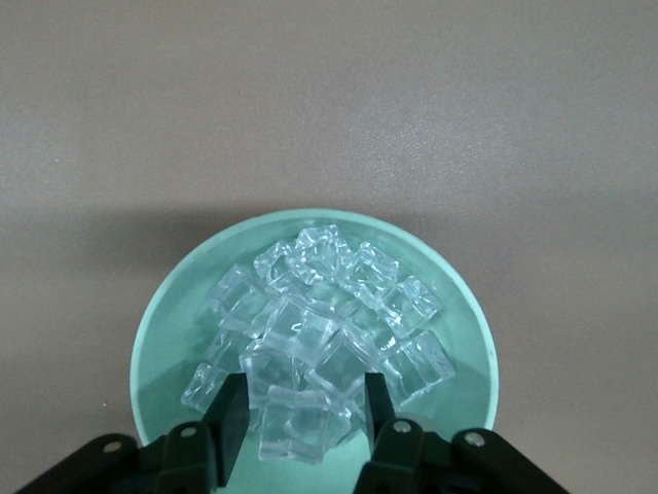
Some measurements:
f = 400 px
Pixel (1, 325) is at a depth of 19.7 centimetres.
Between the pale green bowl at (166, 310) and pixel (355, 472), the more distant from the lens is pixel (355, 472).
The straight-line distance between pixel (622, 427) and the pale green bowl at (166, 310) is 22.8 centimetres.
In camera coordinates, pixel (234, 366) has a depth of 17.1 centimetres.
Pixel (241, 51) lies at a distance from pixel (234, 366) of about 14.0 centimetres.
